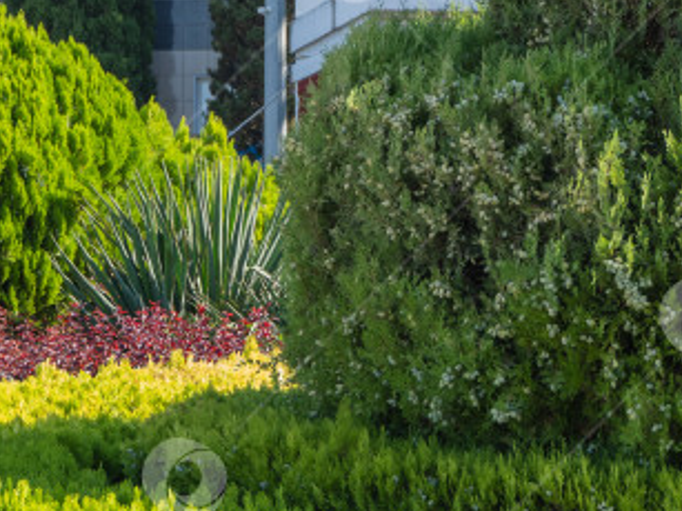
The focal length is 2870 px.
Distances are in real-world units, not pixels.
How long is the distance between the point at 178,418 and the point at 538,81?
7.68 feet

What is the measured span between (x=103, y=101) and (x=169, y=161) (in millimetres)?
720

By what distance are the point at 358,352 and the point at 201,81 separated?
2017 inches

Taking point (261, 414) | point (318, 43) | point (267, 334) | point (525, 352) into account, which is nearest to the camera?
point (525, 352)

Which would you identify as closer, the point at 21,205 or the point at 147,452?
the point at 147,452

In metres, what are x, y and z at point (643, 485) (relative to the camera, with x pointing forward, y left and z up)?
(7.67, -0.81, -0.62)

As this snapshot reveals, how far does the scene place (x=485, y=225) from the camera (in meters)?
8.46

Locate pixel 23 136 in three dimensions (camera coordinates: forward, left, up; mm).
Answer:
(17526, 1941, 726)

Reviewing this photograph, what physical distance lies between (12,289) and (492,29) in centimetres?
867

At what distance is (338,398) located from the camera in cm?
958

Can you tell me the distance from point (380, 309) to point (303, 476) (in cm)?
60

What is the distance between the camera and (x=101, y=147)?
61.7 feet

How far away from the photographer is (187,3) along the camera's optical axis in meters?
60.6

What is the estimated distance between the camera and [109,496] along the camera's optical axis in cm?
797

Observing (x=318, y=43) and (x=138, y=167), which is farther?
(x=318, y=43)

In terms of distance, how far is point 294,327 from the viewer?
387 inches

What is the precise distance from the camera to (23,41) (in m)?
18.4

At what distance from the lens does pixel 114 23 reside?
56.8 metres

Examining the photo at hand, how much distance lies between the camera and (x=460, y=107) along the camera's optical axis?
855 centimetres

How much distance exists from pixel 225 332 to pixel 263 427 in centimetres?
759

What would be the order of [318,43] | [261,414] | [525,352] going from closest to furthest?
[525,352] → [261,414] → [318,43]

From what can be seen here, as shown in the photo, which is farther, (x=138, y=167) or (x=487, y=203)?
(x=138, y=167)

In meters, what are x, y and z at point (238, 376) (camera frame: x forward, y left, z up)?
(12.30, 0.44, -0.52)
